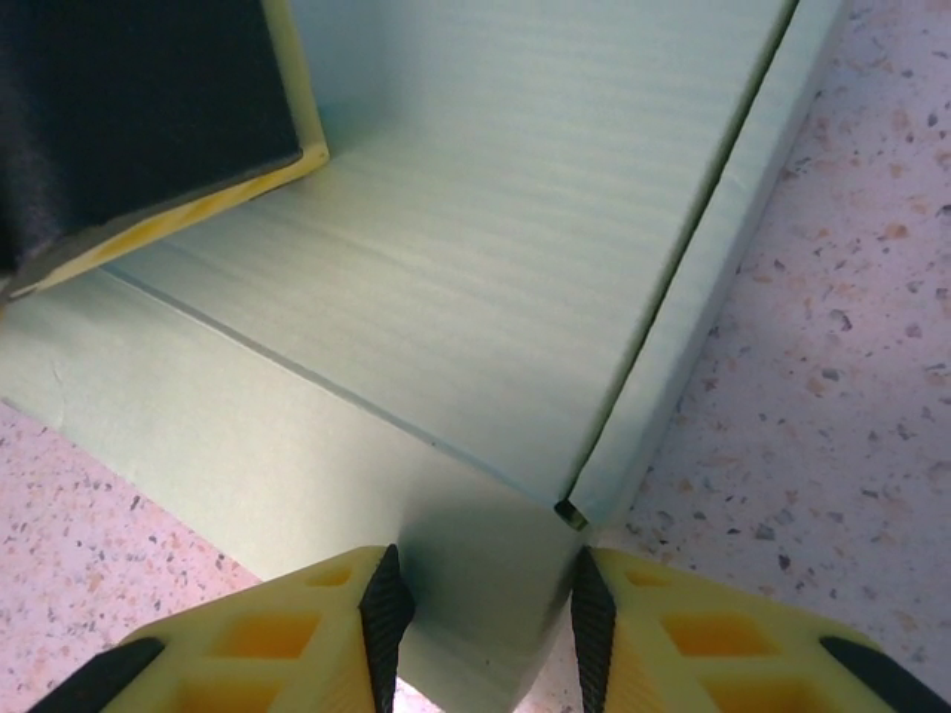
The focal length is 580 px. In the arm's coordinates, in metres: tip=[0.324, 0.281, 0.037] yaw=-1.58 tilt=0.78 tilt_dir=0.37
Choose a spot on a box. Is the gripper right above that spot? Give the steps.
Box: pixel (491, 297)
Where the gripper would land: (486, 578)
Offset right in the image ≈ 0.005 m
Offset up in the image ≈ 0.043 m
Image right, in the arm's axes = (cos(yaw), sin(yaw)) = (cos(-1.58), sin(-1.58)) = (-0.009, -1.000)
Image up, in the arm's axes = (-sin(yaw), cos(yaw)) = (1.000, -0.009)
Move = offset right × image right + offset up × image up = 0.005 × (-0.009, -1.000) + 0.043 × (1.000, -0.009) = (0.043, -0.005) m
Target = tip + move = (0.324, 0.281) + (0.043, -0.005) = (0.367, 0.276) m
Length of the move = √(0.043² + (-0.005)²) = 0.043 m
Lined up (within 0.02 m)? 0.043 ≥ 0.02, so no
